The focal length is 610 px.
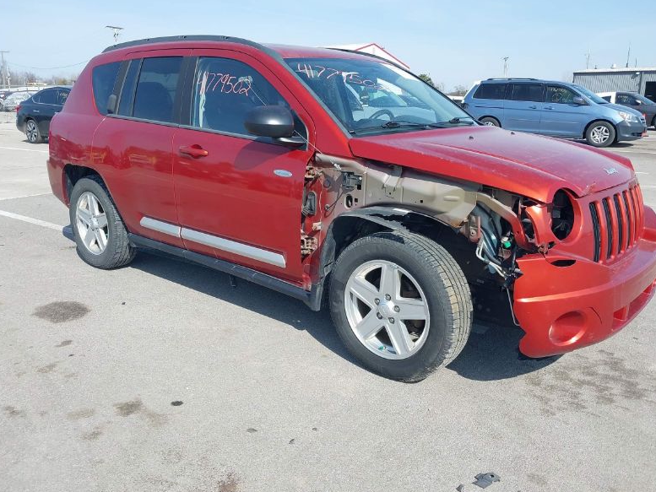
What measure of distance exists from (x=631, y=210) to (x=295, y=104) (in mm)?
2067

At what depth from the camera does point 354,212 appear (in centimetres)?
349

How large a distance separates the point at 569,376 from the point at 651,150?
1458 centimetres

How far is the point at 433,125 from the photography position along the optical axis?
4.11 metres

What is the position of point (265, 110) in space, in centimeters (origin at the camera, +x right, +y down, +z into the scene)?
(-36, -77, 351)

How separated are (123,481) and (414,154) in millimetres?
2111

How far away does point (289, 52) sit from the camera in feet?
13.4

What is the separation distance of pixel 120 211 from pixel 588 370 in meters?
3.69

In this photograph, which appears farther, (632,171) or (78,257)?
(78,257)

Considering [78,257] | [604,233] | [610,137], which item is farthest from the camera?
[610,137]

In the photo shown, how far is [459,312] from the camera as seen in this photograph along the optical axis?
3179mm

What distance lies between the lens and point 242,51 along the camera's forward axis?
4047 millimetres

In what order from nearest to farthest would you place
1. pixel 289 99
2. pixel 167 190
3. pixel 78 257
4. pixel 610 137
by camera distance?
pixel 289 99
pixel 167 190
pixel 78 257
pixel 610 137

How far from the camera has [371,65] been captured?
462 centimetres

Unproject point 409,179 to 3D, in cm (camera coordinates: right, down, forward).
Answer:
(44, -36, 330)

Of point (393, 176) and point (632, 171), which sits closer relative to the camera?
point (393, 176)

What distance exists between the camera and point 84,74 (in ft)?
17.7

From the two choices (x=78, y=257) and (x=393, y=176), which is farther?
(x=78, y=257)

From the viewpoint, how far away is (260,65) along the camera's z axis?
3.92 metres

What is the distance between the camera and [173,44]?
4554 millimetres

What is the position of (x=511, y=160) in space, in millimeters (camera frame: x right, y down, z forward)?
(968, -451, 3234)

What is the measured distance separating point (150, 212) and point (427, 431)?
276cm

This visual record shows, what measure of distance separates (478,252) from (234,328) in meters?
1.90
